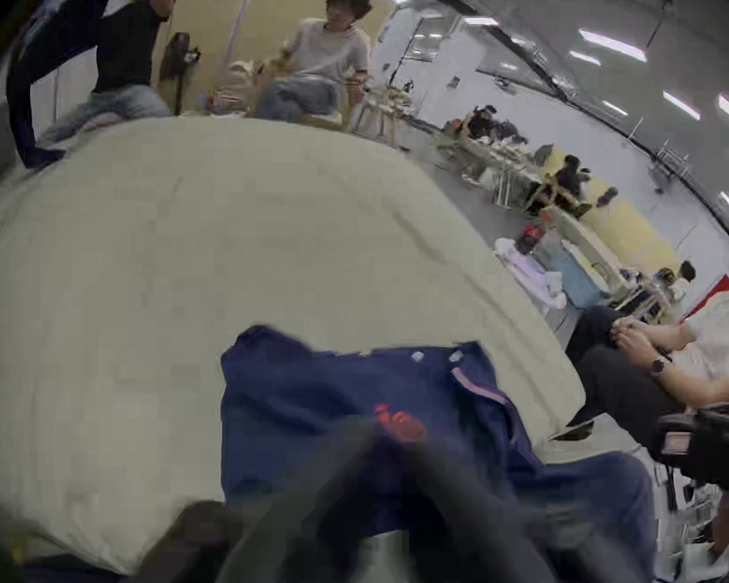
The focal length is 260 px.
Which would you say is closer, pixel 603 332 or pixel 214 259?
pixel 214 259

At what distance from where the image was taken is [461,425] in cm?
21.6

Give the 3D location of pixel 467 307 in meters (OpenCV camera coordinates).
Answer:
(0.173, 0.026, 0.406)

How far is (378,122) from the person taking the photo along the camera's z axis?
10.353 ft

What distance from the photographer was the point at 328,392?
0.214 metres

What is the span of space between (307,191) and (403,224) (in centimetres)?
20.8

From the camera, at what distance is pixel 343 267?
369 millimetres

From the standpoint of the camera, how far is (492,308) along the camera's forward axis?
43.0cm

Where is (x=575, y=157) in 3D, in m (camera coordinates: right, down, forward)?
(2.806, -1.913, 2.374)

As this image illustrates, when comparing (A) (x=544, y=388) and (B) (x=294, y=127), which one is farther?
(B) (x=294, y=127)

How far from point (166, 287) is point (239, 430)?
19.2 centimetres

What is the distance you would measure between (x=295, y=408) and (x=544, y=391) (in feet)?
1.272

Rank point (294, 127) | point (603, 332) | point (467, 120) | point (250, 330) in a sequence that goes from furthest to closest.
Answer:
point (467, 120), point (294, 127), point (603, 332), point (250, 330)

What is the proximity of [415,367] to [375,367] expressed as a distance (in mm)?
47

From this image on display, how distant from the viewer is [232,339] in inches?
9.52

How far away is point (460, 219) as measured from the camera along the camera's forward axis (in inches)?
26.71

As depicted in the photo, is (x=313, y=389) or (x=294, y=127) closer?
(x=313, y=389)

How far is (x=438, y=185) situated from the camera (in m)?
2.476

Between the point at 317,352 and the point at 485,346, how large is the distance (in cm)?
25.3

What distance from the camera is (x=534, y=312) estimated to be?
48.1 centimetres

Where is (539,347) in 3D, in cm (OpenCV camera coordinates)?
(33.2, 10.3, 40.5)

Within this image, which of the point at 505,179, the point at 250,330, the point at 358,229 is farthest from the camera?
the point at 505,179

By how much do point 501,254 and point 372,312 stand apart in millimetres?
525
